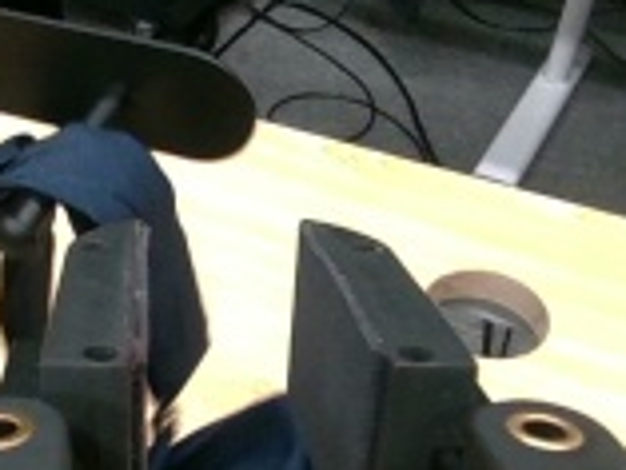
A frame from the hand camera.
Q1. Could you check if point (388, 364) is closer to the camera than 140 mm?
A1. Yes

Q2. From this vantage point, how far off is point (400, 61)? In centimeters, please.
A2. About 172.0 cm from the camera.

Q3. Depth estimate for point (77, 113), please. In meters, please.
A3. It's roughly 0.163 m from the lens.

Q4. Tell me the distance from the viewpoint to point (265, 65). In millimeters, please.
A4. 1691 mm from the camera.

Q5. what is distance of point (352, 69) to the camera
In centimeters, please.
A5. That's 168.7 cm.

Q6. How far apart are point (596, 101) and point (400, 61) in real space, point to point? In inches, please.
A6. Approximately 13.7 in.

